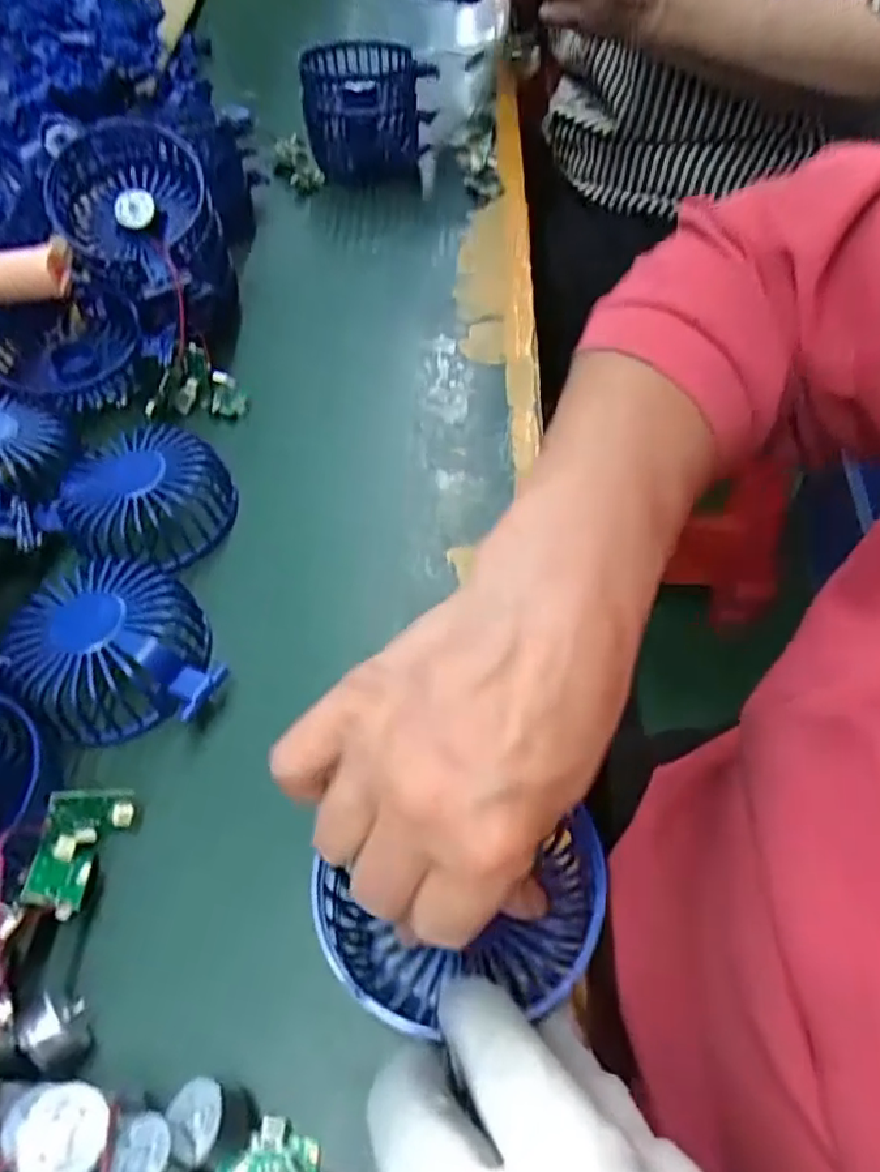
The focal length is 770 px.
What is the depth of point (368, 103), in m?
0.568
